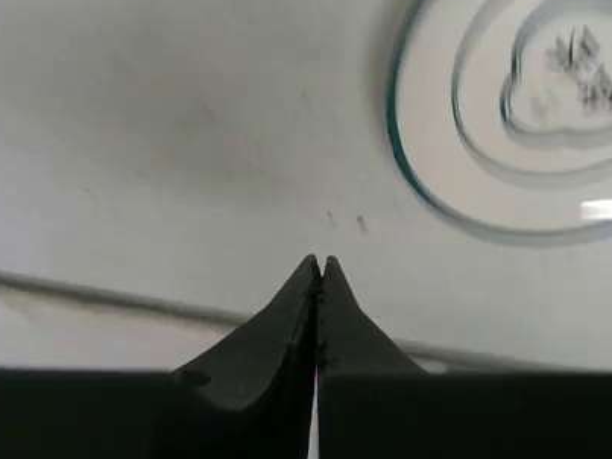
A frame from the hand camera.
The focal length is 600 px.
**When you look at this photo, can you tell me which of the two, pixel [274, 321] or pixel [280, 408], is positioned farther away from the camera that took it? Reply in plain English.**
It would be pixel [274, 321].

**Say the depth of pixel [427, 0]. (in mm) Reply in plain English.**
Pixel [427, 0] sits about 225 mm away.

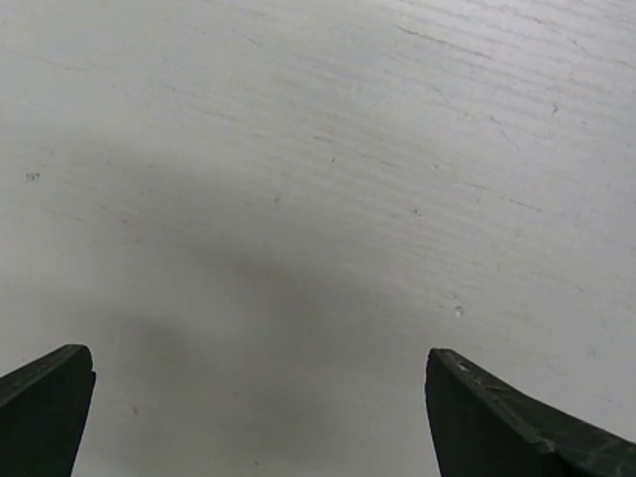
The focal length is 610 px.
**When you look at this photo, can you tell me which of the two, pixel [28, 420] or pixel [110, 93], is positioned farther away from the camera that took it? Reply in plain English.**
It would be pixel [110, 93].

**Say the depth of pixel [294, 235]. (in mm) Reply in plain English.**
Pixel [294, 235] sits about 229 mm away.

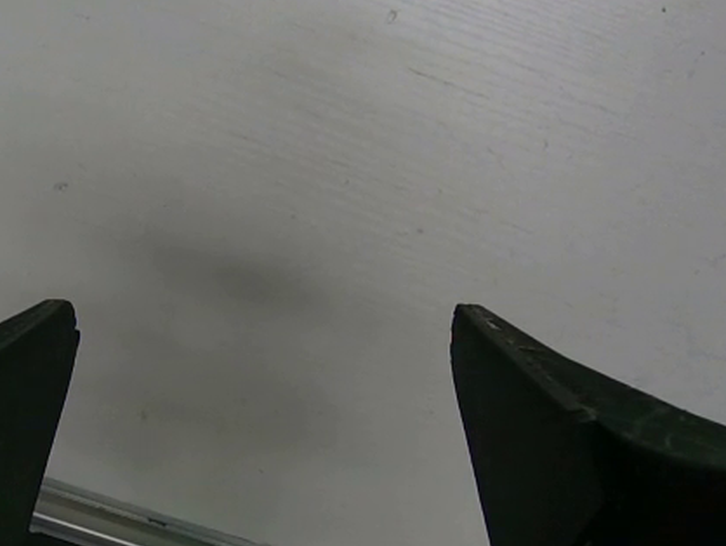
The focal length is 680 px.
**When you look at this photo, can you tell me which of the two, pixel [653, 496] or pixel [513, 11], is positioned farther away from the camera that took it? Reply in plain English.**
It would be pixel [513, 11].

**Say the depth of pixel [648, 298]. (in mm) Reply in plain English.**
Pixel [648, 298] sits about 290 mm away.

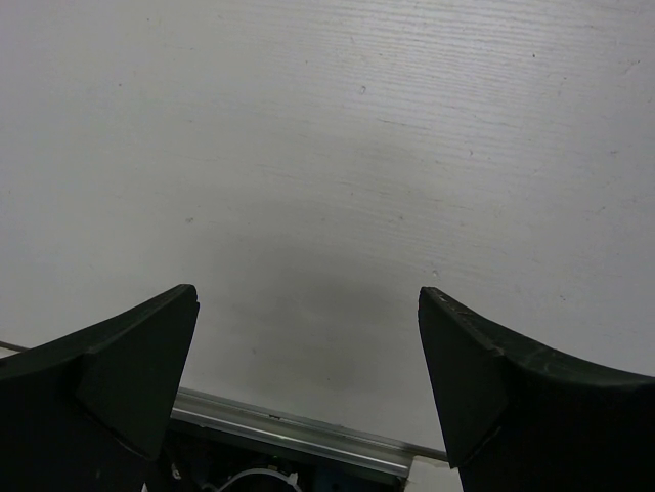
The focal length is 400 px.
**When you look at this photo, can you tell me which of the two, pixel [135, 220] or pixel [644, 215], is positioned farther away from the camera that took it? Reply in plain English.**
It would be pixel [135, 220].

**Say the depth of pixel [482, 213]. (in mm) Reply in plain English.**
Pixel [482, 213] sits about 251 mm away.

